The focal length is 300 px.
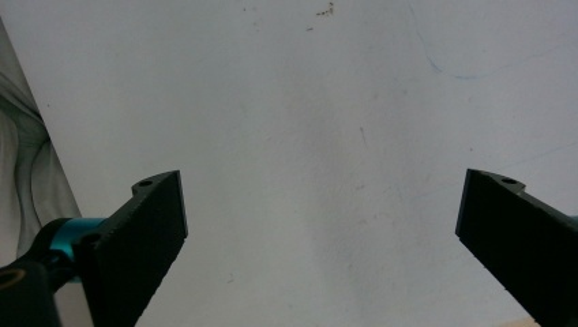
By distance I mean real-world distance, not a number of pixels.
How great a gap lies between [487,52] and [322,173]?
15.2 cm

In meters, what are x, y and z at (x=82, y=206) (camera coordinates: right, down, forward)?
(-0.169, 0.035, 0.241)

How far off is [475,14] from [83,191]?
0.333 meters

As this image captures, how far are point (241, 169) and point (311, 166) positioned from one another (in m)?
0.054

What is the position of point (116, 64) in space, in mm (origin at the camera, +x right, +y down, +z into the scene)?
(-134, -77, 230)

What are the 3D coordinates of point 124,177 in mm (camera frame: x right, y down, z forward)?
(-132, 12, 237)

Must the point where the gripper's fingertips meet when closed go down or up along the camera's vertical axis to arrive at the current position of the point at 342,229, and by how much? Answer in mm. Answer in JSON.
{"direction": "down", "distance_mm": 46}

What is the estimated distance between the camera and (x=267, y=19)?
222 millimetres

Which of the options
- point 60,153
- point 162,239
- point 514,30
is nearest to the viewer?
point 162,239

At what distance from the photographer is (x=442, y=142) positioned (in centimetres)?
22.5

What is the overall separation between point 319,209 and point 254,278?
0.078 metres

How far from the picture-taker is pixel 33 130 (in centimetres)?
40.0

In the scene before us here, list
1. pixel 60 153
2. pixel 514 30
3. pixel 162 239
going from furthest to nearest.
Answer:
1. pixel 60 153
2. pixel 514 30
3. pixel 162 239

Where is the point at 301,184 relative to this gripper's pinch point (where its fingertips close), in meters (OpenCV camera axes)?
(0.002, 0.010, 0.118)

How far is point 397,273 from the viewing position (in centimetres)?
23.4

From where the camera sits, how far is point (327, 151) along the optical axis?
0.748 feet

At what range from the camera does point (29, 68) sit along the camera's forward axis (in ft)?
0.768

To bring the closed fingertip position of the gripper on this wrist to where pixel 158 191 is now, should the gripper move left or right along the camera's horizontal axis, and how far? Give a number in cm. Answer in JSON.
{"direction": "left", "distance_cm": 4.5}

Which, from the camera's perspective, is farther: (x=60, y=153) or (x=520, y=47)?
(x=60, y=153)

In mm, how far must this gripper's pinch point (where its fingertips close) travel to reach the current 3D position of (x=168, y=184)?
51

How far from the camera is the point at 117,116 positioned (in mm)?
233

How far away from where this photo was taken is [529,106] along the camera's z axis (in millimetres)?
221

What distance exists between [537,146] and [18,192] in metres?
0.537

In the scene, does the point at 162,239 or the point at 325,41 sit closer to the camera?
the point at 162,239

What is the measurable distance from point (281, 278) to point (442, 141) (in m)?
0.165

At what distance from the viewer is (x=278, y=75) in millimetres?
225
